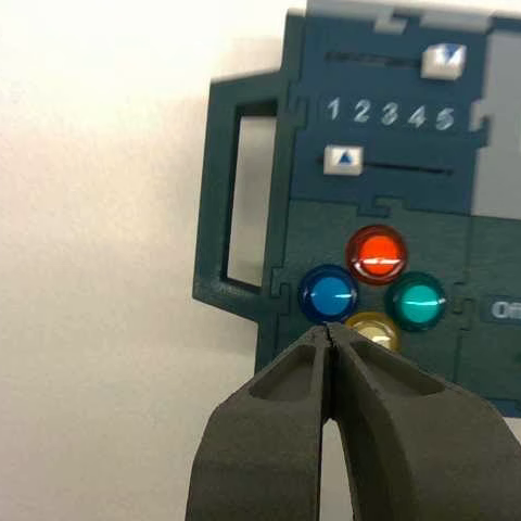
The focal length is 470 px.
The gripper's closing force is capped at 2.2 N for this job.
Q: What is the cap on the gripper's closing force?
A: 2.2 N
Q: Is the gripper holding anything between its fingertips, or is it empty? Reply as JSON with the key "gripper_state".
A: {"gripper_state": "empty"}
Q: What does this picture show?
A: A dark gripper is positioned over a blue and green panel with a side handle, colored round buttons and sliders, lying on a pale surface.
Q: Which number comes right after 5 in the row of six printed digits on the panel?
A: No number follows 5, because the printed row has only five digits, 1 to 5.
Q: Measured side to side, is the top slider located at <442, 60> larger than 10 mm? Reply YES or NO.
A: YES
